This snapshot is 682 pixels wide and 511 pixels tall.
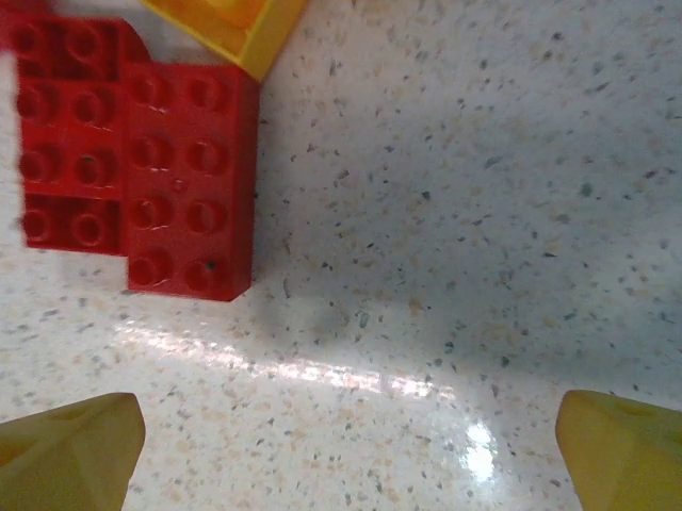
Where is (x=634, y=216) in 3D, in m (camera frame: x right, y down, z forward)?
(0.084, -0.012, 0.119)

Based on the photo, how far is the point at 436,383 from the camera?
13.2 centimetres

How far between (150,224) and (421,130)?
3.16 inches

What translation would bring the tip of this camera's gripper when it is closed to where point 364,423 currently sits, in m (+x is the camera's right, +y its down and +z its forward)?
(0.006, 0.019, 0.043)

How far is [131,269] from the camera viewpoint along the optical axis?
0.115 metres

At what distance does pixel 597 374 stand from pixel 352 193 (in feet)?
0.306

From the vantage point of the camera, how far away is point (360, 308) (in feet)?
0.430

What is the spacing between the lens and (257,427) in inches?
5.53

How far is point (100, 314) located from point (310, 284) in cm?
7.3

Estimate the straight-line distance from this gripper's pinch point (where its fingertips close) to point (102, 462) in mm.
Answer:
50

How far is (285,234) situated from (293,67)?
49mm

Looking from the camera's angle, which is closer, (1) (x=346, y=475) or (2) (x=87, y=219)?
(2) (x=87, y=219)

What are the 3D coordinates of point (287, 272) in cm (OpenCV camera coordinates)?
(-1.7, 0.4, 13.2)

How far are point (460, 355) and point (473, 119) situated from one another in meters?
0.071

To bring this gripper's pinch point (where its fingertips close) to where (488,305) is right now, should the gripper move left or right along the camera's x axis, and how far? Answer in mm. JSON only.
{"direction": "right", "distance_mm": 43}

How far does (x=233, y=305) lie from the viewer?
13.5 cm

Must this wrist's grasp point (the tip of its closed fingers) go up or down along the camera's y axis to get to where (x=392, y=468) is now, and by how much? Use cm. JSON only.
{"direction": "down", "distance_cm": 3.5}

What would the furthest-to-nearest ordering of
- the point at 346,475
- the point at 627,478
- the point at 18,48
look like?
the point at 346,475, the point at 18,48, the point at 627,478

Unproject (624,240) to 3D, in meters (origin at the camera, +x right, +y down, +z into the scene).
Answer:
(0.082, -0.006, 0.120)

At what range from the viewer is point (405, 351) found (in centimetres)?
13.2

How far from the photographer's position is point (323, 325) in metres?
0.133

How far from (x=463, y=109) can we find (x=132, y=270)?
104 millimetres

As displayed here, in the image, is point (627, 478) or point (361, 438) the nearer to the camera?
point (627, 478)

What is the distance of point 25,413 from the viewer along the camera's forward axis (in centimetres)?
14.8

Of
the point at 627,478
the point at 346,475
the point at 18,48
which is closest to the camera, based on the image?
the point at 627,478

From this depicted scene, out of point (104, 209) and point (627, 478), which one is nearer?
point (627, 478)

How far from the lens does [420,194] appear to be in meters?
0.124
